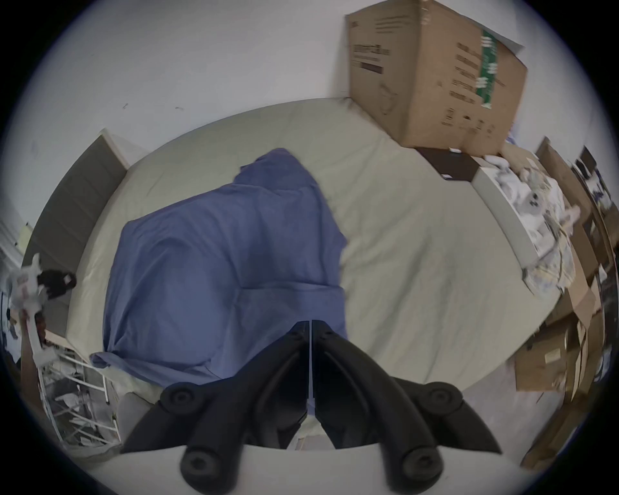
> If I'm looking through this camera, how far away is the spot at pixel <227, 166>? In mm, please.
Approx. 467 mm
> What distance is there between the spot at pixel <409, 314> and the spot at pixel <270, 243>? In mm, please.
Approx. 248 mm
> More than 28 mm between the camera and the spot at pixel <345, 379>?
Yes
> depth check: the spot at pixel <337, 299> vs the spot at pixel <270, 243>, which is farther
The spot at pixel <270, 243>
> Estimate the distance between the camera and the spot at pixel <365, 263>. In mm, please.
Approx. 284 mm
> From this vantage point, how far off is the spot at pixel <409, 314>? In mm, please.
Approx. 236 mm
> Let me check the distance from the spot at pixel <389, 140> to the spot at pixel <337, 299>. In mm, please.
Approx. 517 mm
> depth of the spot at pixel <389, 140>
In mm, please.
Approx. 480 mm
